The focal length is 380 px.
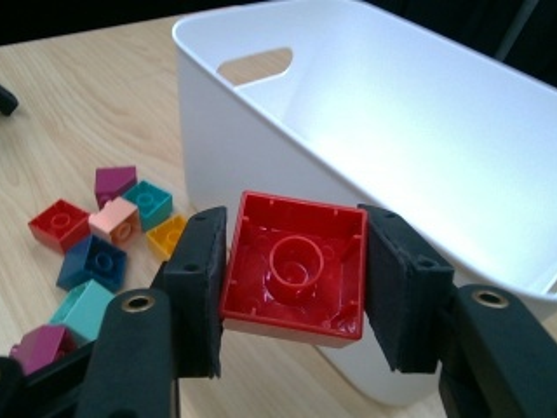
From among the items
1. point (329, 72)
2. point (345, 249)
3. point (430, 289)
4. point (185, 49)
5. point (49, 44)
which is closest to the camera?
point (430, 289)

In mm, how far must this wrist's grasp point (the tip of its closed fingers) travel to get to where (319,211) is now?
19

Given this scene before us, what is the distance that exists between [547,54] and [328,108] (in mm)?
1952

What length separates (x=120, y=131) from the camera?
1.274ft

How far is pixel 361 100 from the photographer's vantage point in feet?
1.147

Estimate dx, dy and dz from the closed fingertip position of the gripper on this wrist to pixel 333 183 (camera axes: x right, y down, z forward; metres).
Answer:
(0.020, -0.017, 0.051)

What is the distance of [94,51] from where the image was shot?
0.496 m

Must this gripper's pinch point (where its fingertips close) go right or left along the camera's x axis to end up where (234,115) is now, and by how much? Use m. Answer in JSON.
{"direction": "left", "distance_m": 0.027}

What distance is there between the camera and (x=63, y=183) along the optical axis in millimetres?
327

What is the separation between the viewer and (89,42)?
0.511 m

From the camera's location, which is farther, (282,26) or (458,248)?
(458,248)

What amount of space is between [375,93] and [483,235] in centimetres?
14.9

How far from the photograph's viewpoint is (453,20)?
1.874m

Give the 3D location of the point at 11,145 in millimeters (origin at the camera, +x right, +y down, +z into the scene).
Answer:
(-258, -61, 351)

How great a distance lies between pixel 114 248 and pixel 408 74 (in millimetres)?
266

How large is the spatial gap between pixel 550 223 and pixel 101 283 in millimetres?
306

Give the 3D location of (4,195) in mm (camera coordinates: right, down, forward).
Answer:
(-232, -11, 307)

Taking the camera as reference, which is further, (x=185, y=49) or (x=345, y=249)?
(x=185, y=49)

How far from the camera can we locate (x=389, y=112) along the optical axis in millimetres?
336

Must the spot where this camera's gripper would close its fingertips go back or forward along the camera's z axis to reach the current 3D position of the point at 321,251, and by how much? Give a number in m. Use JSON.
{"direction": "back", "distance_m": 0.021}

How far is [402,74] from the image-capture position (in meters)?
0.313

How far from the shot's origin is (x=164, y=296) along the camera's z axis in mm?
67

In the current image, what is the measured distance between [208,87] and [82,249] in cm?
14.2

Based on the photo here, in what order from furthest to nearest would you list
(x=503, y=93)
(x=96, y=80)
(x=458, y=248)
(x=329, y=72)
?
(x=96, y=80), (x=329, y=72), (x=458, y=248), (x=503, y=93)

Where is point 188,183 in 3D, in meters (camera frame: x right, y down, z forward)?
(-0.072, -0.020, 0.301)

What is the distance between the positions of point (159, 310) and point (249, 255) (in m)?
0.036
